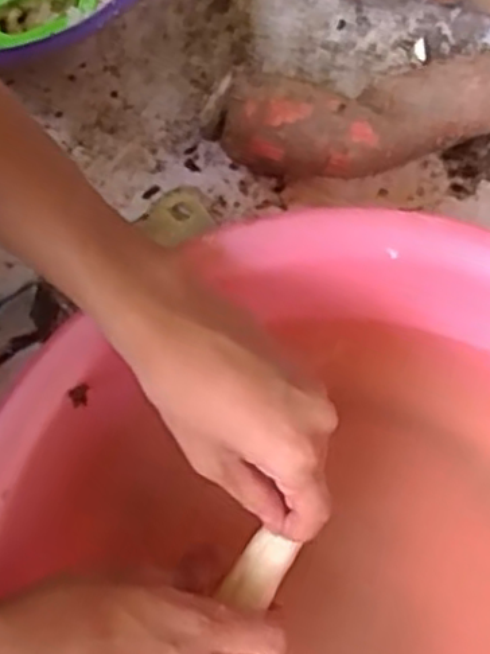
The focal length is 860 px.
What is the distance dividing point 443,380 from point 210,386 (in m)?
0.187

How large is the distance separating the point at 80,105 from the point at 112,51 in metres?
0.045

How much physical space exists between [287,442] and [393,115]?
241 millimetres

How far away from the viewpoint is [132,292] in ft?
1.265

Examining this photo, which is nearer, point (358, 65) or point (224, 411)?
point (224, 411)

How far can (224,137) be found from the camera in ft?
1.723

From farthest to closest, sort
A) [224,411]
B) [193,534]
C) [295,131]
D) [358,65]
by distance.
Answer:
[358,65] → [295,131] → [193,534] → [224,411]

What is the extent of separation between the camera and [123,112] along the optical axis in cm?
55.4

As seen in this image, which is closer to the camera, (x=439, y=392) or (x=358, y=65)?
(x=439, y=392)

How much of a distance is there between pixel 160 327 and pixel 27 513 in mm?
142

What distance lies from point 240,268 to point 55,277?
98 mm

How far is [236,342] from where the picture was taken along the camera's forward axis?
407 millimetres

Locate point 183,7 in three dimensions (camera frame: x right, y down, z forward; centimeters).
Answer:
(-4.2, -22.3, 57.5)

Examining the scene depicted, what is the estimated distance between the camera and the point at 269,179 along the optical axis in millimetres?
563

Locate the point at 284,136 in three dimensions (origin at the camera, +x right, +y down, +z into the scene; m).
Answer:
(0.024, -0.117, 0.519)

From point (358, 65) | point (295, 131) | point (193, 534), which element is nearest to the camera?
point (193, 534)

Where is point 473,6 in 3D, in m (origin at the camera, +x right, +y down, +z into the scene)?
(0.161, -0.227, 0.595)

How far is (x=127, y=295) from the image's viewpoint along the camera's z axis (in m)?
0.386

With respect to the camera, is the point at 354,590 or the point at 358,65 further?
the point at 358,65

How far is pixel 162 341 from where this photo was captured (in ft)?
1.286

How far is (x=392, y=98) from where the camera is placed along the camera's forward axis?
54.0cm

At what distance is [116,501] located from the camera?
18.68 inches

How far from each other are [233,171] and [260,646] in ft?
0.931
